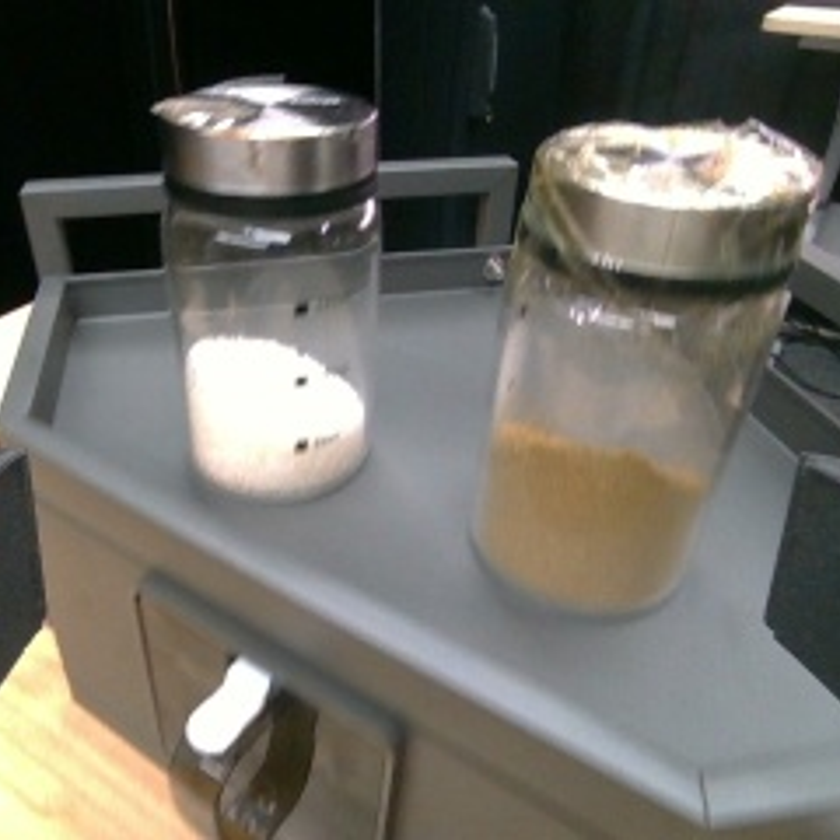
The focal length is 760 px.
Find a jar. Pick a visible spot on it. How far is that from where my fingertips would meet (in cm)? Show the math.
Where the fingertips would meet: pixel (395, 464), depth ≈ 11.2 cm
Jar: pixel (271, 222), depth ≈ 16.8 cm
Forward = object depth - fingertip depth = 16.8 - 11.2 = 5.6 cm
Right of the fingertips ≈ -2.3 cm
Down from the fingertips ≈ -5.0 cm
Straight-line distance = √(forward² + right² + down²) = √(5.6² + (-2.3)² + (-5.0)²) = 7.9 cm
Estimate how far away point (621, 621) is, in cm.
17.5
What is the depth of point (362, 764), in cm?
15.3
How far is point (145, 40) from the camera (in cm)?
123.6
